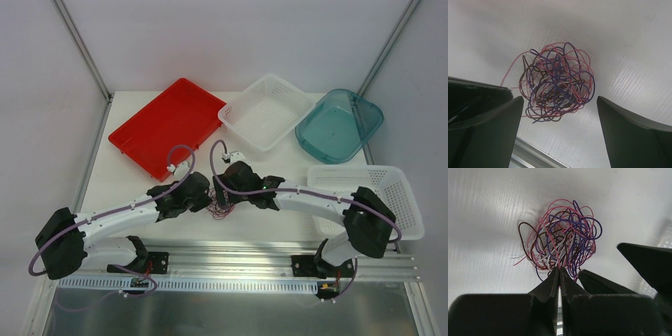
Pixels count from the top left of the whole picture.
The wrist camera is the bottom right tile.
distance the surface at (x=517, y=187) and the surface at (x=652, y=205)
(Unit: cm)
Best guess: 31.9 cm.
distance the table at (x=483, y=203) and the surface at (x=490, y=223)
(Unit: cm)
Best guess: 2.4 cm.
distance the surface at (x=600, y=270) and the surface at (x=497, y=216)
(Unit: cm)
Best guess: 22.9 cm.
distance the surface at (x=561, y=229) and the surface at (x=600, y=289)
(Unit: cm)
Best guess: 12.0 cm.
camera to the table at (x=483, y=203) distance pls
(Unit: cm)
The depth is 16.2 cm.
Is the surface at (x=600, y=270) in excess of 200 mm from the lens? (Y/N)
Y
